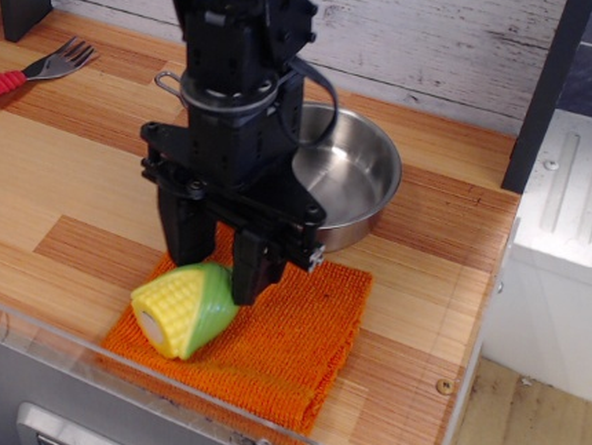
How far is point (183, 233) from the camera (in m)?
0.399
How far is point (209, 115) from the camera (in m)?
0.341
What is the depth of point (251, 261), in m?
0.362
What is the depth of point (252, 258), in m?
0.361
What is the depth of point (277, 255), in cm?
36.3
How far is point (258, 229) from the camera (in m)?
0.357
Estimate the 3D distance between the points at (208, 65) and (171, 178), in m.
0.075
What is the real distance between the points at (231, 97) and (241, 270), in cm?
8.4
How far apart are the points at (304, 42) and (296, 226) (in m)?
0.082
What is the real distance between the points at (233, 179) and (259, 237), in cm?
2.7
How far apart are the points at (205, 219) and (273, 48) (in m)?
0.118
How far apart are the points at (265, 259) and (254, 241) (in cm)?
1.2
